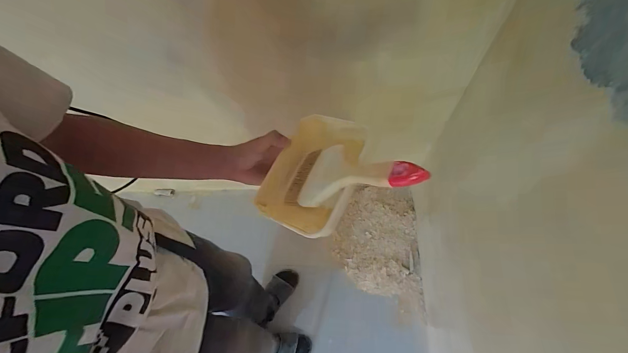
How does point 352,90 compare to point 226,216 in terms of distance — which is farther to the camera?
point 226,216

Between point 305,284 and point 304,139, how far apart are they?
0.960 m

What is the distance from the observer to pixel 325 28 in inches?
22.38

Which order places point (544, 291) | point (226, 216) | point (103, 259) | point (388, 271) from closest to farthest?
point (103, 259), point (544, 291), point (388, 271), point (226, 216)

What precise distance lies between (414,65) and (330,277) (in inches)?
36.47

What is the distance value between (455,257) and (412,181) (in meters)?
0.962

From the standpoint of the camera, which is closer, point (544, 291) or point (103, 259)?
point (103, 259)

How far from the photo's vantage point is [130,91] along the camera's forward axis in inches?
30.78

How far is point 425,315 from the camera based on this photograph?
115.8cm

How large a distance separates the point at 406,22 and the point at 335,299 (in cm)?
105.4

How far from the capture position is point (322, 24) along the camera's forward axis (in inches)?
21.86

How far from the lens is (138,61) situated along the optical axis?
71.0cm

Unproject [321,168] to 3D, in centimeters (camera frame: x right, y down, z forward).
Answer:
(1.0, -1.1, 36.0)

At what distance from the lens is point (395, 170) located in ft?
0.890

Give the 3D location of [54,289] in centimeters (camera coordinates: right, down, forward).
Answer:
(-22.4, 9.7, 23.1)

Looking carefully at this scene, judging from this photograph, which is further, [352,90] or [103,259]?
[352,90]

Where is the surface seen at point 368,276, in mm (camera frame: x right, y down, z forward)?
(240, 440, 1181)

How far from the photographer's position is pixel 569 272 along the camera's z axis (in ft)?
2.652

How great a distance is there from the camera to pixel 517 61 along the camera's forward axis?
2.103ft

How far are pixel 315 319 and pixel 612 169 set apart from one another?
3.535 ft

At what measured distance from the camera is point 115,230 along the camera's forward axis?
277 mm

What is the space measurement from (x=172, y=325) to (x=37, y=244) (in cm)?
23.3

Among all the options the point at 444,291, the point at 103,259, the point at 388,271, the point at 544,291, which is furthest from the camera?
the point at 388,271
